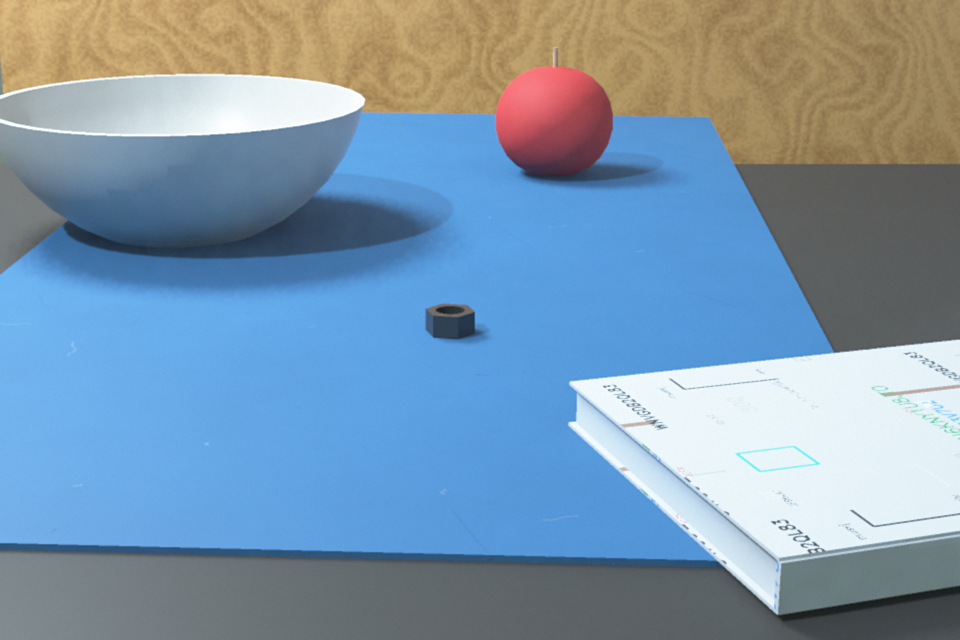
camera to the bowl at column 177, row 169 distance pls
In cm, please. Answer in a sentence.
That's 65.7 cm.
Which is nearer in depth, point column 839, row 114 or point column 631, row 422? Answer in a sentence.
Point column 631, row 422 is nearer.
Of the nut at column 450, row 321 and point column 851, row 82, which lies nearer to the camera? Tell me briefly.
Closer: the nut at column 450, row 321
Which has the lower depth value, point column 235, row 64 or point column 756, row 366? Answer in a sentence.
That's point column 756, row 366.
